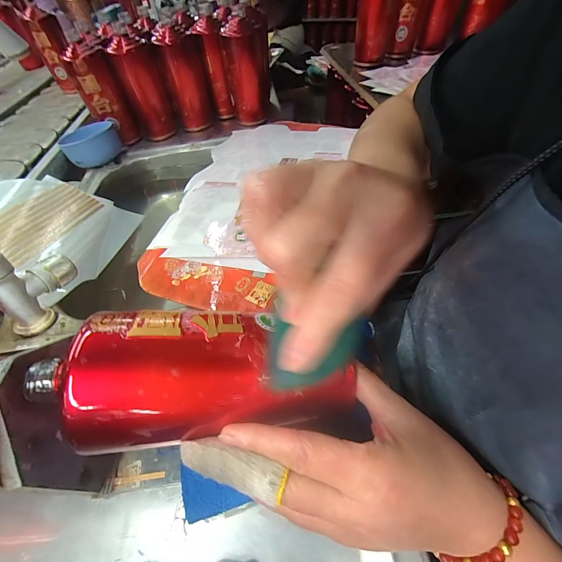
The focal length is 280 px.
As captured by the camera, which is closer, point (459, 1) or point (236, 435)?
point (236, 435)

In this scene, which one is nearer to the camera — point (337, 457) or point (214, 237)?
point (337, 457)

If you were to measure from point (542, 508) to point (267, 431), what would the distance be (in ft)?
0.521

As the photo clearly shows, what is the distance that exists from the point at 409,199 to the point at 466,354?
0.477 ft

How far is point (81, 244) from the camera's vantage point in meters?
0.432

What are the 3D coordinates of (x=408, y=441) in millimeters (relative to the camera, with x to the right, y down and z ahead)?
(69, 87, 153)

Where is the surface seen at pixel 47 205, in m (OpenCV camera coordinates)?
(-0.377, -0.122, 0.442)

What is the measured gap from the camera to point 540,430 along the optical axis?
5.93 inches

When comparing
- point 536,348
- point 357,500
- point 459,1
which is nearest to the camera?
point 357,500

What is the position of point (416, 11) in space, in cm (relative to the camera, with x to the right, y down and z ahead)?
(30.9, -61.7, 64.6)

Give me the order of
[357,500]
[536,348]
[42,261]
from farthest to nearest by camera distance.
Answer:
[42,261]
[536,348]
[357,500]

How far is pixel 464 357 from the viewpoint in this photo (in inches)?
7.94

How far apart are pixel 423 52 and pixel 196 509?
102.3 centimetres

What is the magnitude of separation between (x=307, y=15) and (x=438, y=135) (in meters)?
2.694

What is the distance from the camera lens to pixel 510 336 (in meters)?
0.173

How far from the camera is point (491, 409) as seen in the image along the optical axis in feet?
0.579

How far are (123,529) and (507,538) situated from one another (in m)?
0.251

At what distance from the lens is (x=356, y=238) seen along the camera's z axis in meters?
0.115

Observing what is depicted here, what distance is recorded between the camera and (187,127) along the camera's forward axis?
25.50 inches

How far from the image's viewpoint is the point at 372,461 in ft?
0.457

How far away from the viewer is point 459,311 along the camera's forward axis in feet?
0.678

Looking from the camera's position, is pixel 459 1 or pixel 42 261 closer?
pixel 42 261

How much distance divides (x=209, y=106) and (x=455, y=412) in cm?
73.4
